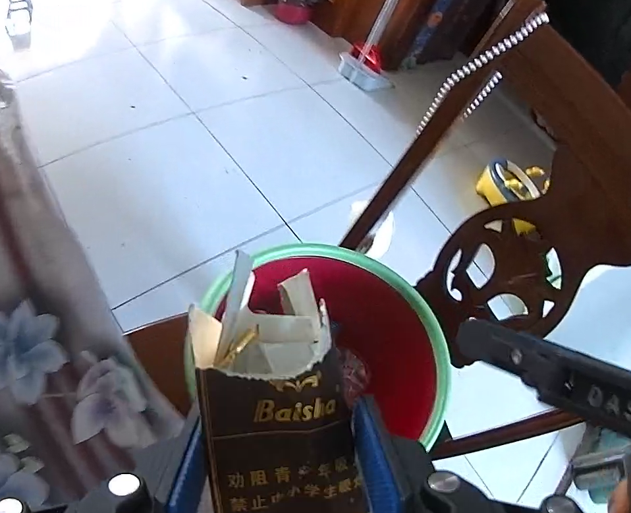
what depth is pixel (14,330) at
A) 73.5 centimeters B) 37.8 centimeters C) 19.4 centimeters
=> C
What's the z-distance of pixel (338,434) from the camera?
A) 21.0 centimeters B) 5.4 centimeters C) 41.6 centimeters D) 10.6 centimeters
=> D
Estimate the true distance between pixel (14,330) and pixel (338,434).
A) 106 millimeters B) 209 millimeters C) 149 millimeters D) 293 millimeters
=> B
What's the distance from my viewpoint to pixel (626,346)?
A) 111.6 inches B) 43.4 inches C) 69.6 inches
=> B
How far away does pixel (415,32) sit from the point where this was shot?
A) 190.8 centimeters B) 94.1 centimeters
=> A
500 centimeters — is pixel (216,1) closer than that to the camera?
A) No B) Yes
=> B
